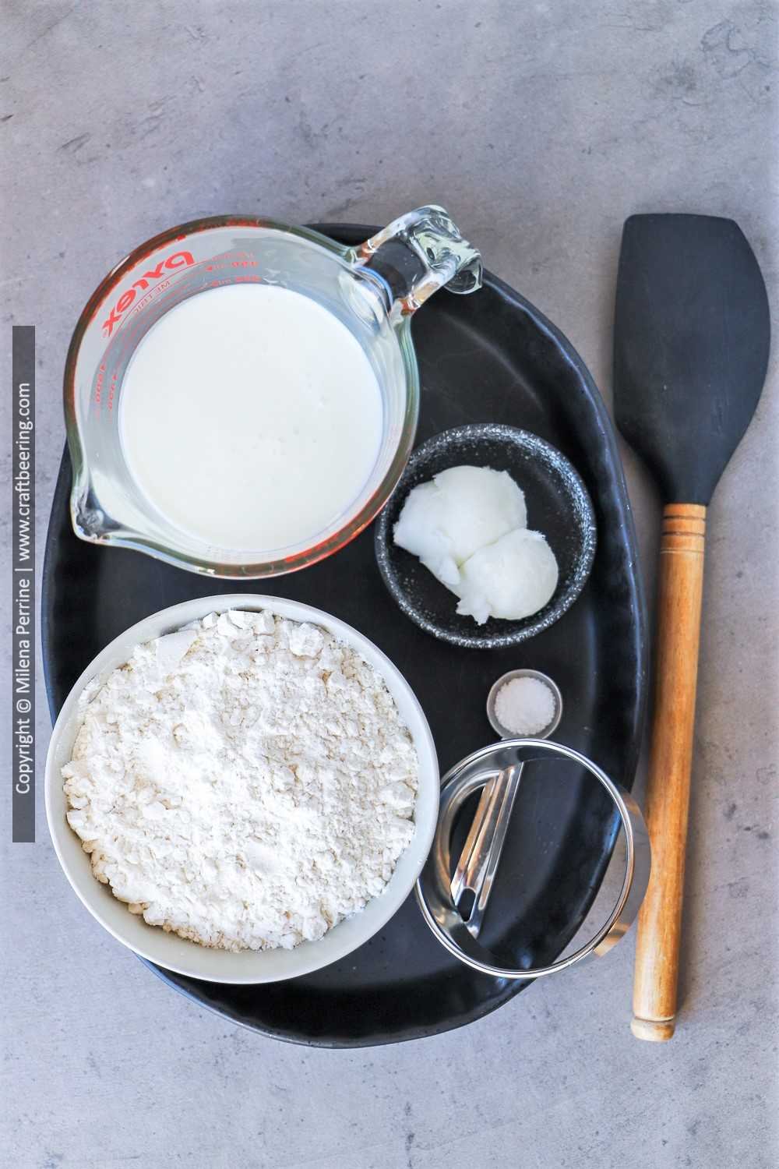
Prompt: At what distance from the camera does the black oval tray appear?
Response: The depth is 0.489 m.

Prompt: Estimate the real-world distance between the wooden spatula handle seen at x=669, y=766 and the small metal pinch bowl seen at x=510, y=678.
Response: It comes to 0.071 m.

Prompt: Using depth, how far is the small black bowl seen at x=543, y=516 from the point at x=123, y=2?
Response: Roughly 0.261 m in a straight line.

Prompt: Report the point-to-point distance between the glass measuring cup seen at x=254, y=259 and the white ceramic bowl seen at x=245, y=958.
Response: I get 0.238 m.

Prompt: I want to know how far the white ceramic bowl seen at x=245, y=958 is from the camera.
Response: The depth is 0.445 m.

